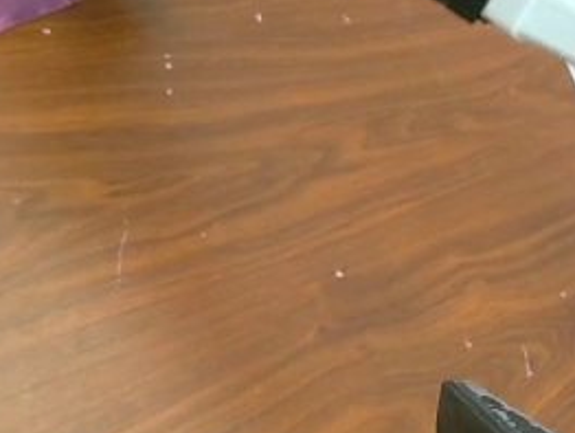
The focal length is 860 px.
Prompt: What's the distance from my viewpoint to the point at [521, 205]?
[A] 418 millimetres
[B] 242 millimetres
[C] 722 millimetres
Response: C

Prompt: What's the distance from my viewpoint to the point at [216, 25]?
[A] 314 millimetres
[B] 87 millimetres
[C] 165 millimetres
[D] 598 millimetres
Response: D

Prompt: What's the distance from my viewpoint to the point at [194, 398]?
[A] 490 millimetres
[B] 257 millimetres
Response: A

